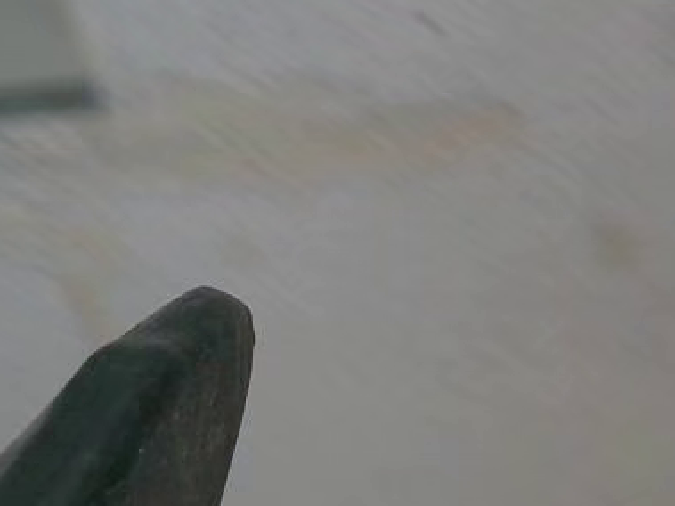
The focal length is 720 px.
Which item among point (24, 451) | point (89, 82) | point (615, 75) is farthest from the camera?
point (89, 82)

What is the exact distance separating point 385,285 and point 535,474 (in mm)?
96

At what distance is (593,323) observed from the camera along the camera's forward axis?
229mm

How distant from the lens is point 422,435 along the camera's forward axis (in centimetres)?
26.6

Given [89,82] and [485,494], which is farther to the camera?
[485,494]

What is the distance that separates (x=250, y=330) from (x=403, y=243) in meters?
0.131

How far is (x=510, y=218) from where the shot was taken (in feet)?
0.719

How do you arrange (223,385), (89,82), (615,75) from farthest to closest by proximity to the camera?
(89,82), (615,75), (223,385)

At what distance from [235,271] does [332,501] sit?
10.7cm

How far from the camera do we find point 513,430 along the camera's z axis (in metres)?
0.256

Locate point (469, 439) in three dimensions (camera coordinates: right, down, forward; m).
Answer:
(0.049, 0.069, 0.262)

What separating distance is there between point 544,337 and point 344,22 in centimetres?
11.8

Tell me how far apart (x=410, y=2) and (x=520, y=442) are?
0.158 metres

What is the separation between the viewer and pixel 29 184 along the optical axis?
24.9cm

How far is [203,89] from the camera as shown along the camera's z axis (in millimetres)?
221

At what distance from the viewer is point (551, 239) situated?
22.0 cm

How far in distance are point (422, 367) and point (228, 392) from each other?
16.6 cm

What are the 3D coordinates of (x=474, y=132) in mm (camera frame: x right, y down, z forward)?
(40, -35, 210)

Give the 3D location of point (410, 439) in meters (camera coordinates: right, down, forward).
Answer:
(0.028, 0.070, 0.267)

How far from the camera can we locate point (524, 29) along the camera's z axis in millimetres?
194

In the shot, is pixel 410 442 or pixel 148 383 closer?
pixel 148 383

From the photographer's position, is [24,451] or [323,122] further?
[323,122]

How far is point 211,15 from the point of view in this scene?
8.31 inches
